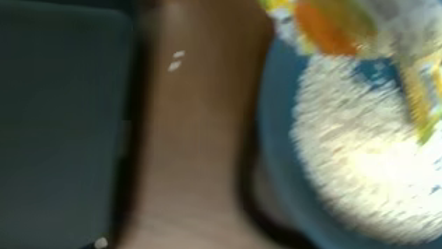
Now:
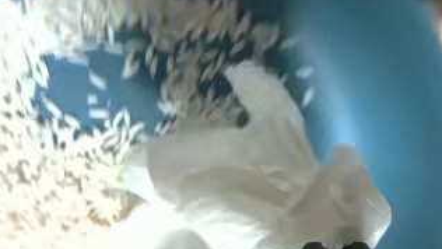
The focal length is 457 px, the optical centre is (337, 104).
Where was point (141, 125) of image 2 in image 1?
[399, 88]
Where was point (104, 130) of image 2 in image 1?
[382, 88]
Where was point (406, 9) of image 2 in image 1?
out of view
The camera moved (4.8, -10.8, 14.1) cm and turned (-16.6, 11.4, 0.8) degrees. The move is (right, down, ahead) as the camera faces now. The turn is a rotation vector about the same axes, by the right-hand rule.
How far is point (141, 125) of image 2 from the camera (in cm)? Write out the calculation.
Same point in image 1: (399, 88)
Lens distortion: small
With the camera's turn undone = (399, 88) rotated by (16.6, -11.4, -0.8) degrees = (307, -50)
Parallax in y = -50 - 125 = -175 px
Pixels from centre = -50 - 104 = -154 px
Depth = (focal length × move down - pixels from centre × move ahead) / parallax = (457 × (-10.8) - (-154) × 14.1) / (-175) = (-4935.6 - (-2171.4)) / (-175) = -2764.2 / (-175) = 15.8 cm
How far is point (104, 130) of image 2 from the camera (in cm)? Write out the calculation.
Same point in image 1: (382, 88)
Lens distortion: small
With the camera's turn undone = (382, 88) rotated by (16.6, -11.4, -0.8) degrees = (289, -50)
Parallax in x = 289 - 104 = 185 px
Pixels from centre = 289 - 337 = -48 px
Depth = (focal length × move right - pixels from centre × move ahead) / parallax = (457 × 4.8 - (-48) × 14.1) / 185 = (2193.6 - (-676.8)) / 185 = 2870.4 / 185 = 15.5 cm
